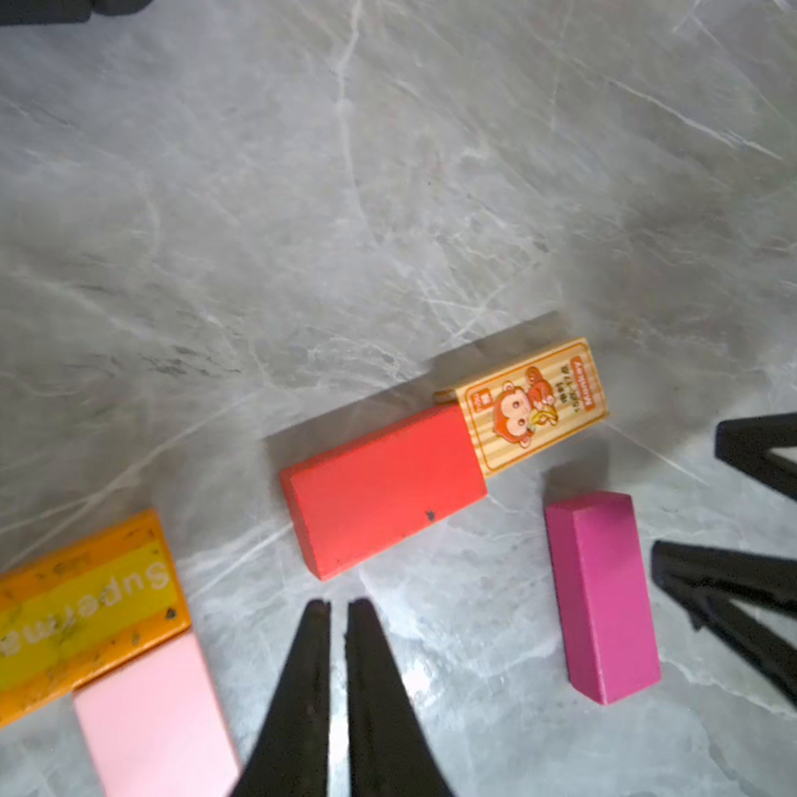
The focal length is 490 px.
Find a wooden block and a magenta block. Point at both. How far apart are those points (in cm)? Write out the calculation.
Wooden block: at (532, 401), depth ~ 16.9 cm
Magenta block: at (596, 553), depth ~ 17.1 cm
Gap in the image plane ~ 5.5 cm
Depth gap = 17.1 - 16.9 = 0.2 cm
Total distance = sqrt(gap in the image plane**2 + depth gap**2) = sqrt(5.5**2 + 0.2**2) = 5.5 cm
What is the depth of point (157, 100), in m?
0.154
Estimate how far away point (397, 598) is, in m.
0.160
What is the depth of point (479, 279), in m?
0.187
